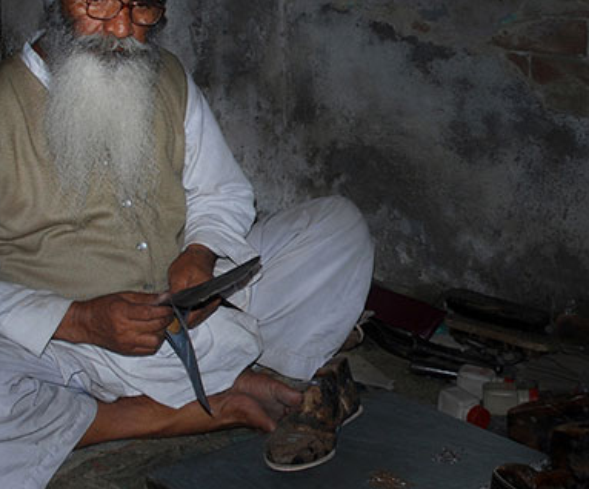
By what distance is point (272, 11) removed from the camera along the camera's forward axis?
15.9 ft

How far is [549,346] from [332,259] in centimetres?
95

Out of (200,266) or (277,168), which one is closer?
(200,266)

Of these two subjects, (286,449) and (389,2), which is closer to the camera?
(286,449)

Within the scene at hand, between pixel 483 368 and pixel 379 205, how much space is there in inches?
43.3

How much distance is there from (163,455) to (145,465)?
3.3 inches

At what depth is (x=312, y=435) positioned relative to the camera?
10.4 feet

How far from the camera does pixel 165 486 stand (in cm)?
309

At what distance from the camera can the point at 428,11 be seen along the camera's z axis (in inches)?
173

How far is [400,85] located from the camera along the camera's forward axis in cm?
453

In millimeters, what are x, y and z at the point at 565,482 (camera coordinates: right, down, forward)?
(669, 587, 2863)

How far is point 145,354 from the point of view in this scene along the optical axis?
3.04m

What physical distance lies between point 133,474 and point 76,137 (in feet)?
3.15

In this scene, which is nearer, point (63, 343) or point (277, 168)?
point (63, 343)

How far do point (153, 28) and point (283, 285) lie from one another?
33.9 inches

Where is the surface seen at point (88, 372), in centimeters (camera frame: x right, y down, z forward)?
(-58, 36, 326)

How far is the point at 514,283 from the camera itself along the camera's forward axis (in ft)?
14.3

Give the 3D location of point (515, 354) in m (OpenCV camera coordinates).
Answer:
(0.77, 0.38, 4.02)

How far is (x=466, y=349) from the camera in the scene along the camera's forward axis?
4069mm

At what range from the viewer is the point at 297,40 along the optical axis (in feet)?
15.9

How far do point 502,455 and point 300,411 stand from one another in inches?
22.6
